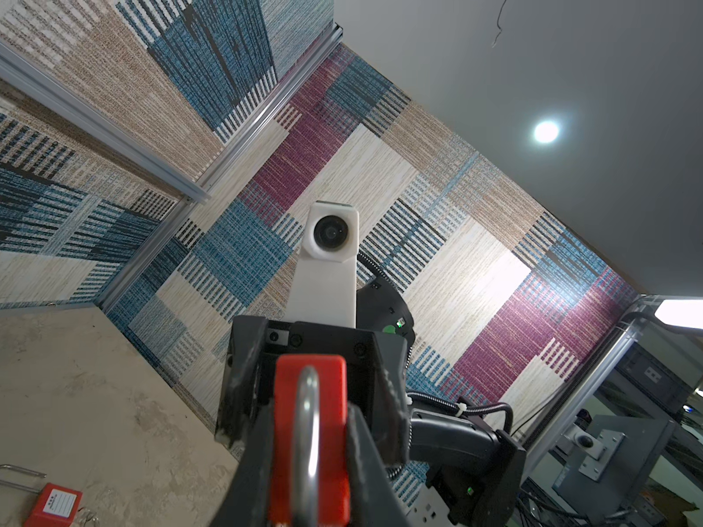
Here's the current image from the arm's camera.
[INFO] 3D dist the point at (132, 169) to the point at (209, 288): 33 cm
[INFO] Euclidean the point at (498, 503)–the point at (375, 144): 71 cm
[INFO] the point at (286, 149)–the point at (504, 294) distance: 66 cm
